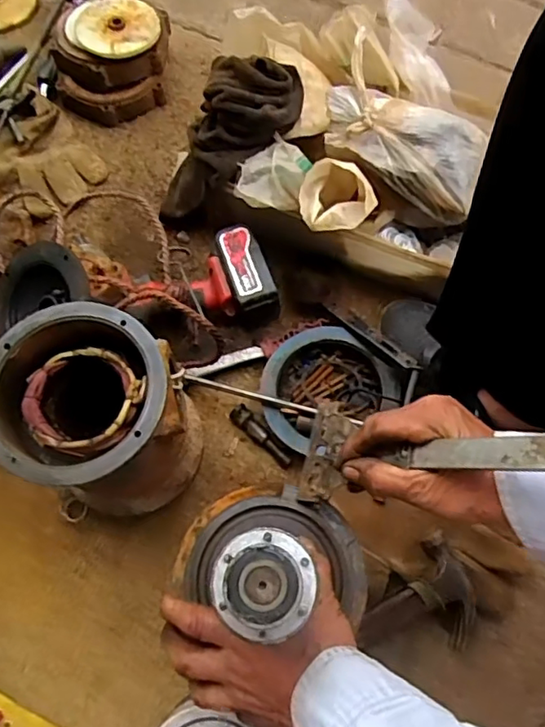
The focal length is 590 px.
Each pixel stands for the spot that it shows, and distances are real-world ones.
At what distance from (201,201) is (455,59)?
43.7 centimetres

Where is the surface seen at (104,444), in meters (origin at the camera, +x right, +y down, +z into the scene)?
(-0.131, 0.063, 0.469)

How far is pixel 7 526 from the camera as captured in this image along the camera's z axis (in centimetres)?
63.4

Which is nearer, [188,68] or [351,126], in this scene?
[351,126]

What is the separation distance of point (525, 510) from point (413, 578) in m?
0.280

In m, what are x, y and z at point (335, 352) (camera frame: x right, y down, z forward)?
(0.072, -0.013, 0.675)

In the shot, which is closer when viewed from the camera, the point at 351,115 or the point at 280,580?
the point at 280,580

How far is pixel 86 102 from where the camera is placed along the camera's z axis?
79.9 cm

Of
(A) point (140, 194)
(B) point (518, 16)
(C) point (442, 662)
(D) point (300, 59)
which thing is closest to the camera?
(C) point (442, 662)

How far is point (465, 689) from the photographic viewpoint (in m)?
0.588

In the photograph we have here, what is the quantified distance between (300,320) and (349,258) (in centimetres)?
9.3

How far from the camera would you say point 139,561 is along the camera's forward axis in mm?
627

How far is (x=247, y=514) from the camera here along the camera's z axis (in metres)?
0.460

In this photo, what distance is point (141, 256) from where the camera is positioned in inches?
29.35

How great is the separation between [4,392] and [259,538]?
25.4 cm

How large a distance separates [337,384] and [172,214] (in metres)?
0.291

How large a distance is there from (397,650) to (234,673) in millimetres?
268

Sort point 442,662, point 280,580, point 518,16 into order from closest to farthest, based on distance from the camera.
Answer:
point 280,580 < point 442,662 < point 518,16

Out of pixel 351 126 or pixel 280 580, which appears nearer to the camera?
pixel 280 580

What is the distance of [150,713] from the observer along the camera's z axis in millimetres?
578

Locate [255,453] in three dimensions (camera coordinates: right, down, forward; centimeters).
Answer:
(-1.8, 9.9, 65.7)

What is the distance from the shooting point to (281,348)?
66.5 centimetres

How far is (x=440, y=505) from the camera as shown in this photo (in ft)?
1.218
